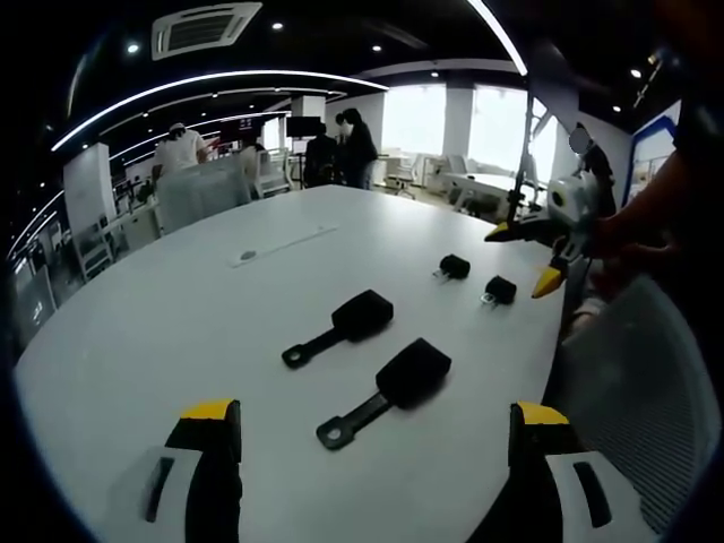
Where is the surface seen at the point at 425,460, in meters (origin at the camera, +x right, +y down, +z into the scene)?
(0.047, 0.158, 0.176)

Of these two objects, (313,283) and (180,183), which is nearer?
(313,283)

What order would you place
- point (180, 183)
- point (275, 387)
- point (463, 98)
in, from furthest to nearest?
point (463, 98) > point (180, 183) > point (275, 387)

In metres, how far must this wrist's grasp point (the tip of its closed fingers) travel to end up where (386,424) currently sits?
0.12

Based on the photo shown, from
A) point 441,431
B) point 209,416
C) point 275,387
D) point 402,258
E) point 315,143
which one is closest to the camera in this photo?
point 209,416

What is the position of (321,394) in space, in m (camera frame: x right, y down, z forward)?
(-0.056, 0.112, 0.235)

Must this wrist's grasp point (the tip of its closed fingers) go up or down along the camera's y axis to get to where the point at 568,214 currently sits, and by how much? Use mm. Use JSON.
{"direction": "up", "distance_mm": 162}

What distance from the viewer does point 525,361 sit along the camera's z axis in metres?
0.27

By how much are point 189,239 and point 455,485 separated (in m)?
0.87

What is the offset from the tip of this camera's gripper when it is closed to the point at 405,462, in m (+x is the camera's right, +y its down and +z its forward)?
(0.025, 0.099, 0.061)

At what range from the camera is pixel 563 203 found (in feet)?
0.79

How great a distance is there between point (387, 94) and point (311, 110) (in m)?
1.86

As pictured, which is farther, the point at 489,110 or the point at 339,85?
the point at 339,85

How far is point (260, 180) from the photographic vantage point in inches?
87.79

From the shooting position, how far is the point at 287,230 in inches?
23.86

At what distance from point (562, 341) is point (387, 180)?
431.4cm

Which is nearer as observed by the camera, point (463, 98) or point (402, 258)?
point (402, 258)

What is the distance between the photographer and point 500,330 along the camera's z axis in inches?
12.45

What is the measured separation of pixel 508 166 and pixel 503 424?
4.48 metres

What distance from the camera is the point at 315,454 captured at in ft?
0.59

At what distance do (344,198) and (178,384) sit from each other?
2.763ft

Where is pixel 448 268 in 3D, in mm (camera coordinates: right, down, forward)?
(140, -39, 437)

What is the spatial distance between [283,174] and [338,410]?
2.88 meters

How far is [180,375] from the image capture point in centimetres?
22.4

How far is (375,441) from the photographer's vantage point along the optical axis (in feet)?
0.63

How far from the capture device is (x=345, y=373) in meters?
0.26

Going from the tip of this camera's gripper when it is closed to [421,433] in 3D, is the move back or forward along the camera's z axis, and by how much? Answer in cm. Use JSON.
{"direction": "forward", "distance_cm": 8.5}
